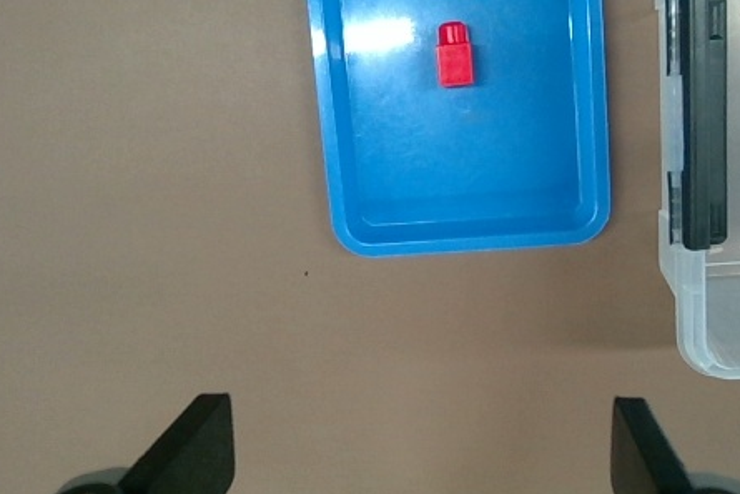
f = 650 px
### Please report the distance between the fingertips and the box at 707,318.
approx. 38.7 centimeters

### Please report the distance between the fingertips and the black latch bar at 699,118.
approx. 34.7 centimeters

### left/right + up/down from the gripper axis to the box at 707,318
19.8 centimeters to the right / 6.4 centimeters down

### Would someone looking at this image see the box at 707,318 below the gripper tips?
no

